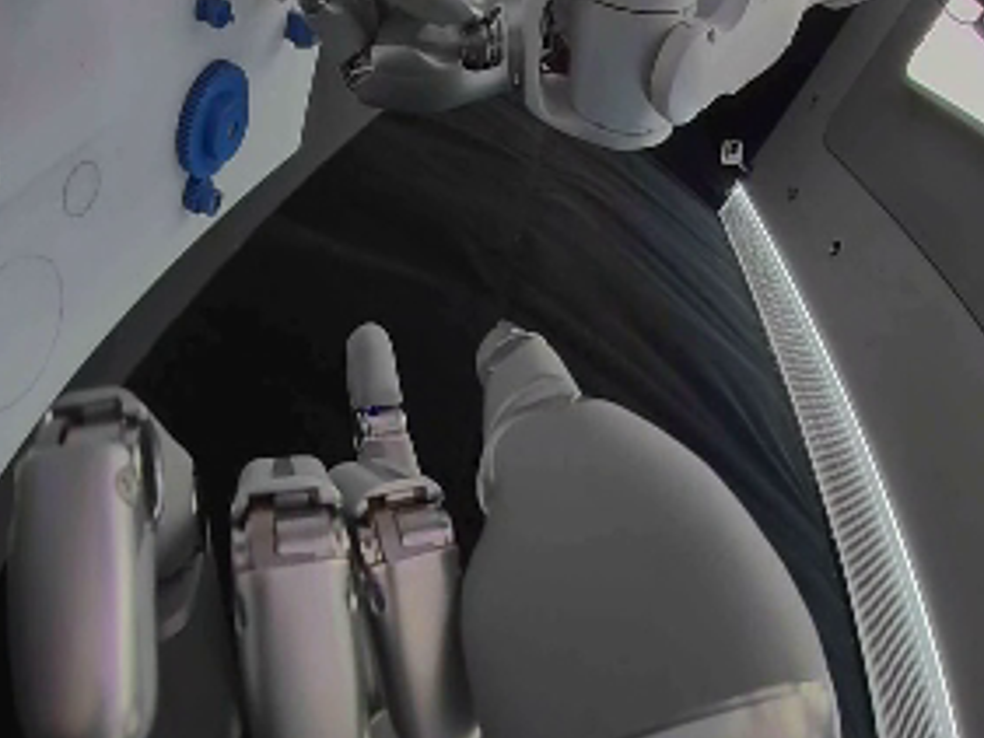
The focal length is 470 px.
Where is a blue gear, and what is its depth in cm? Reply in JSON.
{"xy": [215, 113], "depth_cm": 21.6}
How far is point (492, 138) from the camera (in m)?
1.608
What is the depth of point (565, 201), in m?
1.640
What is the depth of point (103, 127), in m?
0.156
